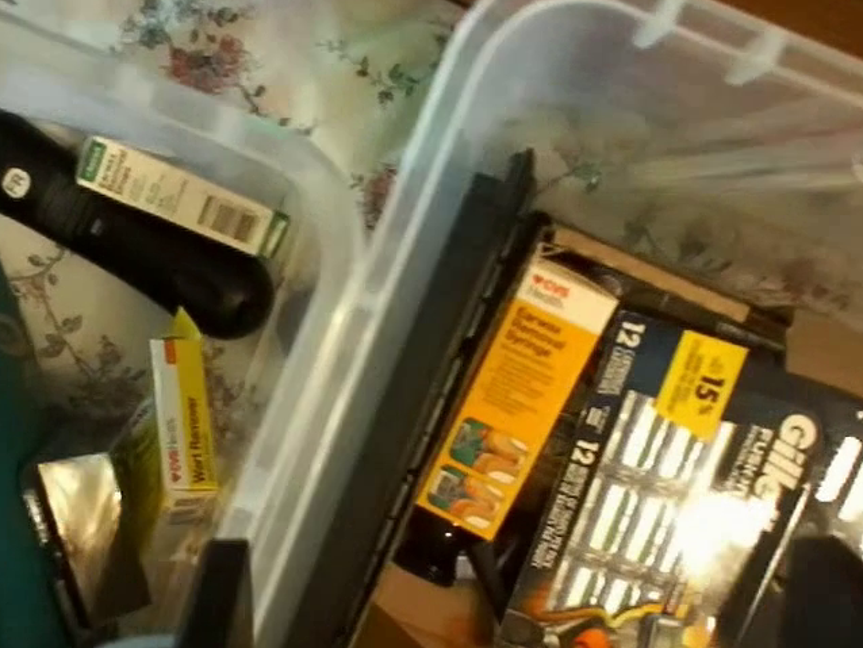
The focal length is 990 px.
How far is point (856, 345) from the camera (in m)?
0.437
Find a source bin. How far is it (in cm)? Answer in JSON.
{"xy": [764, 71], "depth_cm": 27.8}
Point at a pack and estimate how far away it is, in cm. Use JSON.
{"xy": [656, 498], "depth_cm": 49.2}
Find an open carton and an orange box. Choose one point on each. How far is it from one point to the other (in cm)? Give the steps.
Open carton: at (843, 355), depth ≈ 43.3 cm
Orange box: at (518, 395), depth ≈ 46.6 cm
Gap in the image plane ≈ 13.7 cm
Depth gap = 46.6 − 43.3 = 3.3 cm
Total distance = √(gap in the image plane² + depth gap²) = √(13.7² + 3.3²) = 14.1 cm
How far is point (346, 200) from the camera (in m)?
0.527
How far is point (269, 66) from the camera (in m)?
0.527
